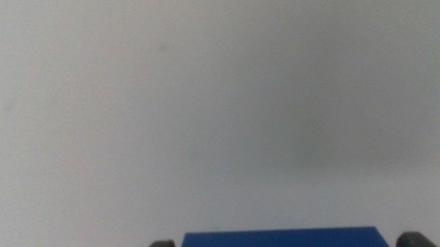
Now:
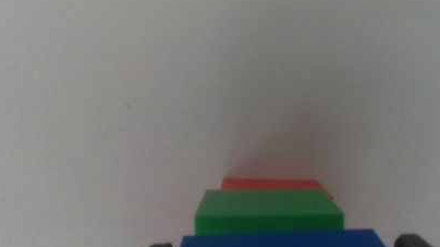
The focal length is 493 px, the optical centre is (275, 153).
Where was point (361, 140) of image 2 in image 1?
out of view
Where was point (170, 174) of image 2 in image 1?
out of view
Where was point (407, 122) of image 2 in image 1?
out of view
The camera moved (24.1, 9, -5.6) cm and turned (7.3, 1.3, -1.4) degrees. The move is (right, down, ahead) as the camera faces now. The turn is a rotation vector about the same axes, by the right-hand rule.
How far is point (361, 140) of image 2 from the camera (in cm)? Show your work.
In image 1: out of view, so can't triangulate
Estimated depth ≈ 25.9 cm
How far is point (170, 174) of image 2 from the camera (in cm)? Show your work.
In image 1: out of view, so can't triangulate
Estimated depth ≈ 24.6 cm
